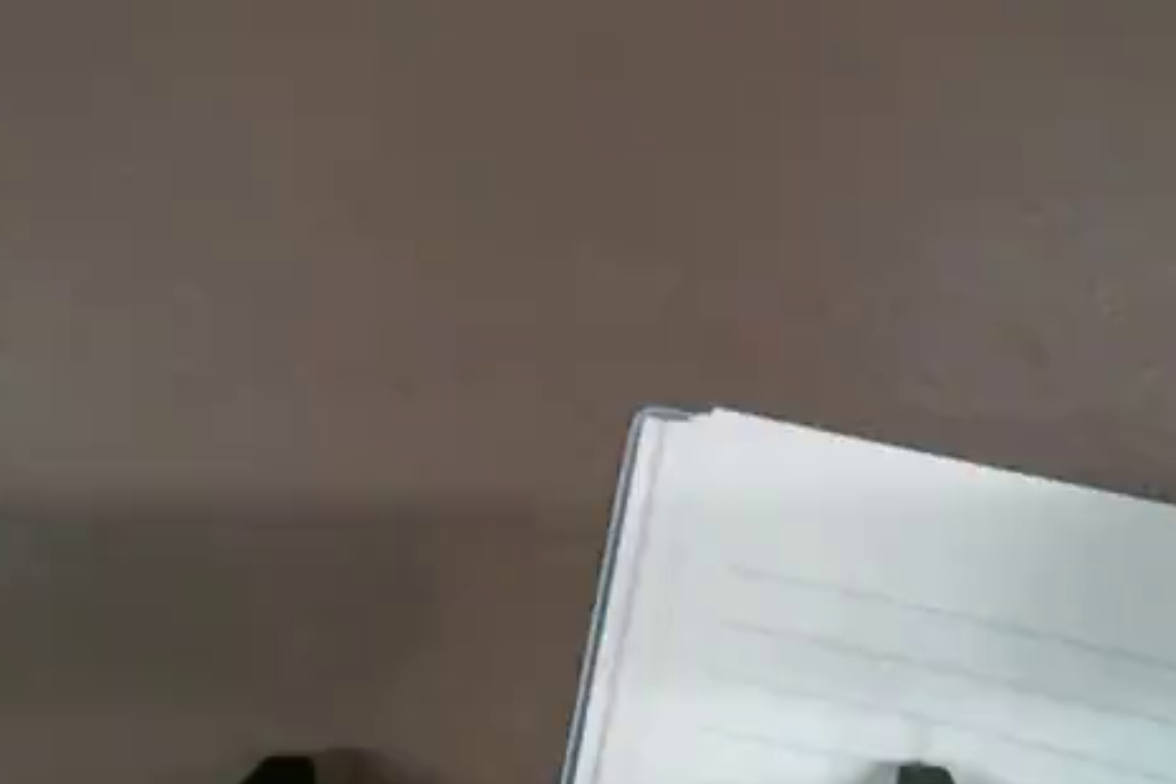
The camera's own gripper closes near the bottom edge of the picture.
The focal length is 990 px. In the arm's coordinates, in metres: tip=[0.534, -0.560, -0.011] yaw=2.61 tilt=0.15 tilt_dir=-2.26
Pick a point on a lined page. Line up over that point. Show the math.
Lined page: pixel (1040, 646)
Spot straight below the gripper: (610, 774)
Offset right in the image ≈ 0.063 m
Offset up in the image ≈ 0.022 m
Image right, in the arm's axes = (cos(yaw), sin(yaw)) = (cos(2.61), sin(2.61)) = (-0.862, 0.507)
Image up, in the arm's axes = (-sin(yaw), cos(yaw)) = (-0.507, -0.862)
Move = offset right · image right + offset up · image up = 0.063 · (-0.862, 0.507) + 0.022 · (-0.507, -0.862) = (-0.065, 0.013) m
Target = tip + move = (0.534, -0.560) + (-0.065, 0.013) = (0.469, -0.547) m
Distance to move = √((-0.065)² + 0.013²) = 0.066 m
Lined up before moving (within 0.02 m)? 0.066 ≥ 0.02, so no
